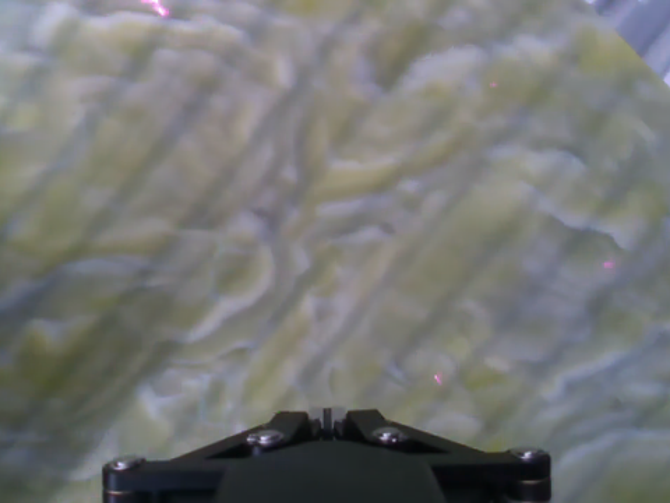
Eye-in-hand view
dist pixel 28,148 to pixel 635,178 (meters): 0.379
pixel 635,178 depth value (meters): 0.412
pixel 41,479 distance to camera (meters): 0.407
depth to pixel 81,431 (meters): 0.405
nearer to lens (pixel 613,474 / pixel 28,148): pixel 28,148
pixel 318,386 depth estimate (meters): 0.414
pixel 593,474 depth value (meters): 0.441
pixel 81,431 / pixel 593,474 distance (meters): 0.345
